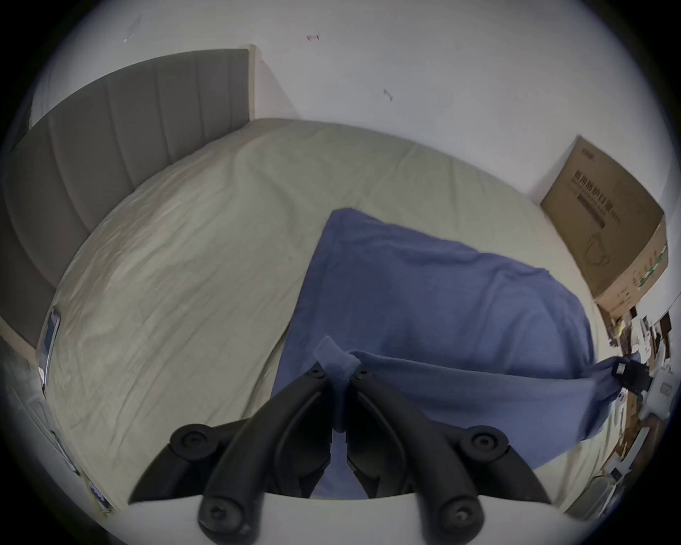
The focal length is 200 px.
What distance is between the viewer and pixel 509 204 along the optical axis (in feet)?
1.623

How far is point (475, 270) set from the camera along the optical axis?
260mm

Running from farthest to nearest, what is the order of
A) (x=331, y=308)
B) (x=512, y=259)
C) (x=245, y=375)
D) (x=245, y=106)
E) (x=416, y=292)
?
(x=245, y=106), (x=512, y=259), (x=416, y=292), (x=331, y=308), (x=245, y=375)

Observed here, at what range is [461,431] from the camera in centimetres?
4.9

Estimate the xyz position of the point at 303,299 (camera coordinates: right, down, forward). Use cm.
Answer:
(-3.8, 2.7, 20.1)

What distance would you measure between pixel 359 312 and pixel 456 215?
0.991 feet

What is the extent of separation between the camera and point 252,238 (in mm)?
244

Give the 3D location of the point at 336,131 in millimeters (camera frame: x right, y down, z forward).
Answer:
(-16, -499, 597)

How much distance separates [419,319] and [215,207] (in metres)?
0.336

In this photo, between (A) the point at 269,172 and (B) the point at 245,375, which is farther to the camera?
(A) the point at 269,172

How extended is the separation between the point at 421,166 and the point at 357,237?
15.25 inches

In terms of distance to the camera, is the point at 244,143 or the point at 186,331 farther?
the point at 244,143

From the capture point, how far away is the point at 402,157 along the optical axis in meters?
0.505

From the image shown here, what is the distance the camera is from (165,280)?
18.9 cm

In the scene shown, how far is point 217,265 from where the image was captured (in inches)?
8.38

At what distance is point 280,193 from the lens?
0.311 m

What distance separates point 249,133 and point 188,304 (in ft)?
2.119

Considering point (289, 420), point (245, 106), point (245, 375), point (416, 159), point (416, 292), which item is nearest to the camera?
point (289, 420)

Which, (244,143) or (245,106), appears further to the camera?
(245,106)

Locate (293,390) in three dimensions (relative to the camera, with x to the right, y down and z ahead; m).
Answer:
(-0.020, 0.049, 0.075)

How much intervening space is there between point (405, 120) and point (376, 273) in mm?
771

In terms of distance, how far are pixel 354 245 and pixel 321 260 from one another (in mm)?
48

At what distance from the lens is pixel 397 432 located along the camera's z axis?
0.166 feet
